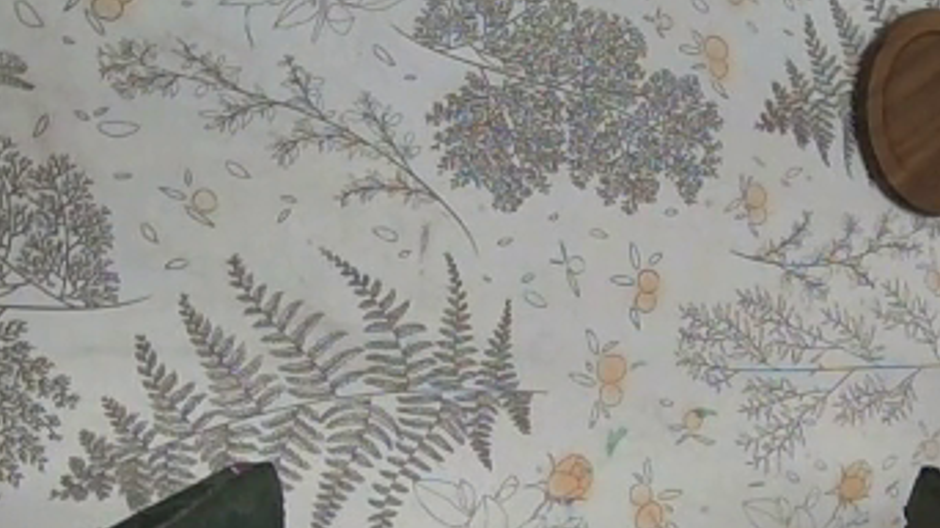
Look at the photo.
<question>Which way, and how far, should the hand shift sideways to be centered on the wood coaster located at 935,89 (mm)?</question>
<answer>Roughly 144 millimeters to the right.</answer>
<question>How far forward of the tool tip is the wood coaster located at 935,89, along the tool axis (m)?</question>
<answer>It's 0.313 meters.</answer>
